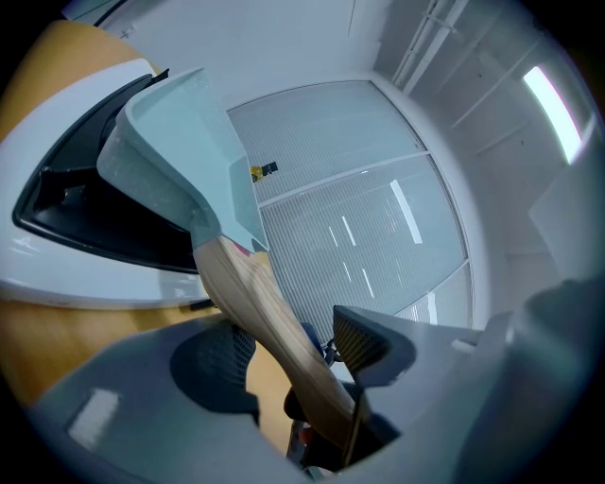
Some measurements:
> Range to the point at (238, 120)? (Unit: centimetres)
Maybe 98.2 cm.
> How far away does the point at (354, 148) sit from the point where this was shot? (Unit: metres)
Its depth is about 0.953 m.
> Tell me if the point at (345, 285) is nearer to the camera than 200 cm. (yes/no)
yes
